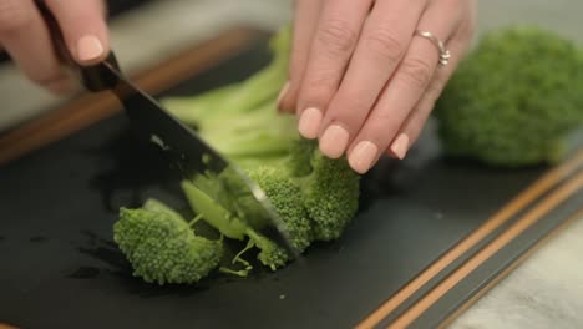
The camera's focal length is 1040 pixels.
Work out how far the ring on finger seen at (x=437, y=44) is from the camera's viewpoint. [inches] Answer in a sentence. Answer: From the viewpoint of this photo, the ring on finger seen at (x=437, y=44) is 17.2 in away.
